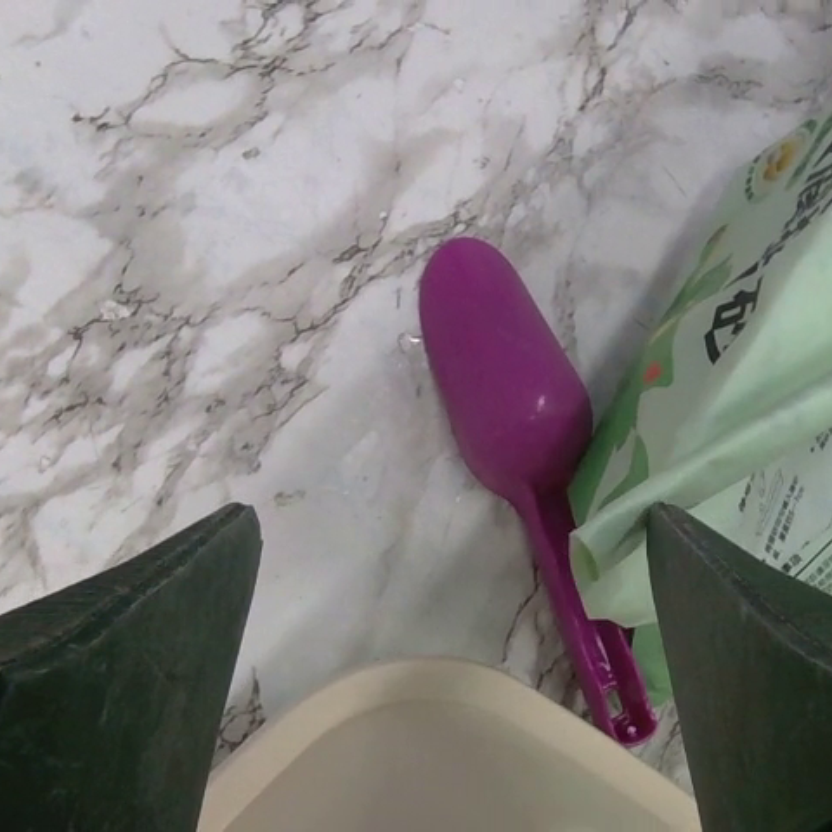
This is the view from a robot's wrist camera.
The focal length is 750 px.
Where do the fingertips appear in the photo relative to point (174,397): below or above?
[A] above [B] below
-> B
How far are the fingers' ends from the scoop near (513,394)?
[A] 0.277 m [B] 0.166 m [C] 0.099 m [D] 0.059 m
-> B
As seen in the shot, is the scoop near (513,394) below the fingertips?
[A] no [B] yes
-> A
